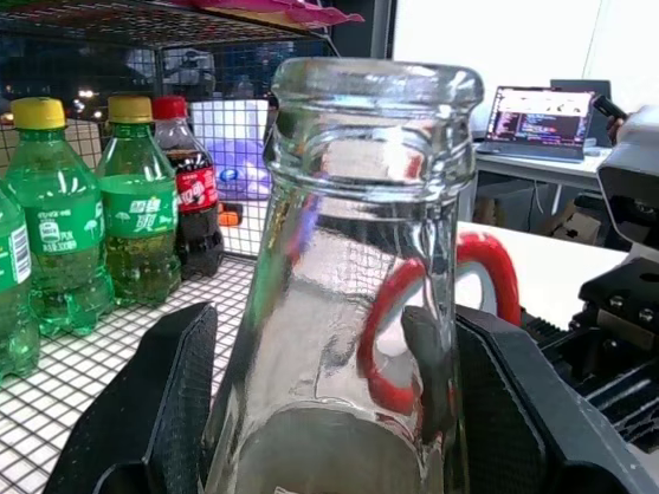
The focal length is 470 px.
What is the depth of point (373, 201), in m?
0.073
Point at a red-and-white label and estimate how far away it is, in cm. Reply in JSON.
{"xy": [198, 188], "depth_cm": 40.4}
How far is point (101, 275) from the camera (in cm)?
34.5
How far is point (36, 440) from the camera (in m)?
0.244
